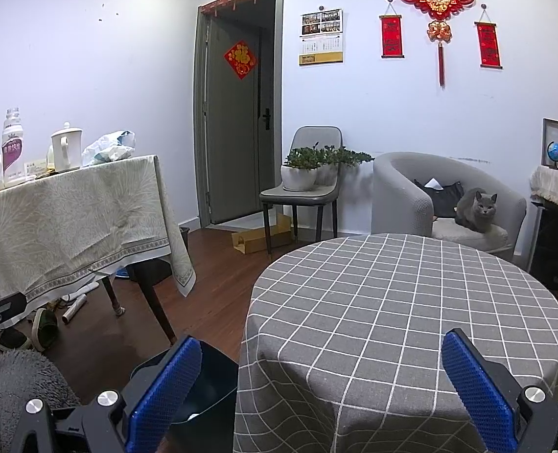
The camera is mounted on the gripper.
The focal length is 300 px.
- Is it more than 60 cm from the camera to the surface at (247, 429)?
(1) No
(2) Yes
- 1
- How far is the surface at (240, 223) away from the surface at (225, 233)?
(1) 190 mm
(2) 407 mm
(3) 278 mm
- 3
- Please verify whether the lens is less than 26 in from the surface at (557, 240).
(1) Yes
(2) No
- 2
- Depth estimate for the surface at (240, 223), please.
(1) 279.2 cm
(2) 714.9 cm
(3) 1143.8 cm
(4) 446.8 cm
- 1
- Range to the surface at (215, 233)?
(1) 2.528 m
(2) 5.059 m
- 1
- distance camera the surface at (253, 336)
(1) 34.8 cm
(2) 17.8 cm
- 1
